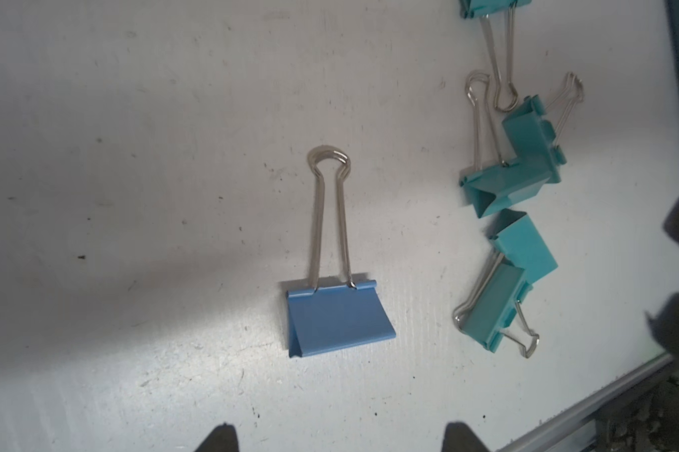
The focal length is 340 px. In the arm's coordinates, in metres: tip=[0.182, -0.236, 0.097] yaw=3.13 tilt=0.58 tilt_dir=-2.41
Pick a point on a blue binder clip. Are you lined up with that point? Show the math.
Blue binder clip: pixel (337, 317)
Going straight down, the gripper lands at: (253, 336)
Gap right in the image ~ 0.040 m
Gap up in the image ~ 0.006 m
Image right, in the arm's axes = (cos(yaw), sin(yaw)) = (cos(3.13), sin(3.13)) = (-1.000, 0.012)
Image up, in the arm's axes = (-sin(yaw), cos(yaw)) = (-0.012, -1.000)
Move = gap right * image right + gap up * image up = 0.040 * (-1.000, 0.012) + 0.006 * (-0.012, -1.000) = (-0.040, -0.006) m
Target = tip + move = (0.182, -0.236) + (-0.040, -0.006) = (0.142, -0.242) m
Length of the move = sqrt((-0.040)**2 + (-0.006)**2) = 0.040 m
Lined up (within 0.02 m)? 0.040 >= 0.02, so no
